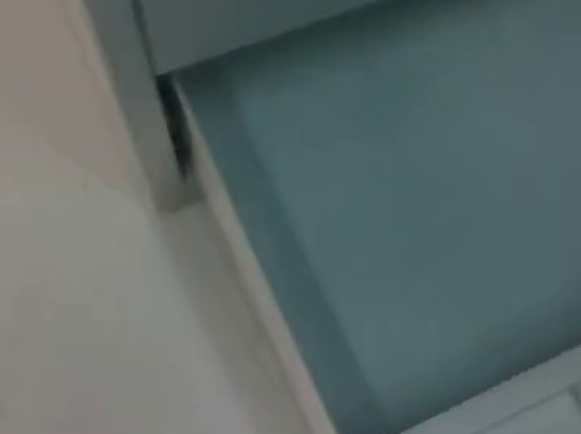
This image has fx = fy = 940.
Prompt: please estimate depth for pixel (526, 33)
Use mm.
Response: 484

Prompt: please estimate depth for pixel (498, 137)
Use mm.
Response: 459

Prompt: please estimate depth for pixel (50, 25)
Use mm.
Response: 503

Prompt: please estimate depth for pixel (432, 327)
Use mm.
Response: 415

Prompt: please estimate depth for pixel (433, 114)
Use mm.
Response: 465

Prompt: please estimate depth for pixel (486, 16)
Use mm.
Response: 489

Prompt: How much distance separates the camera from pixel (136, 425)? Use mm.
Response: 402

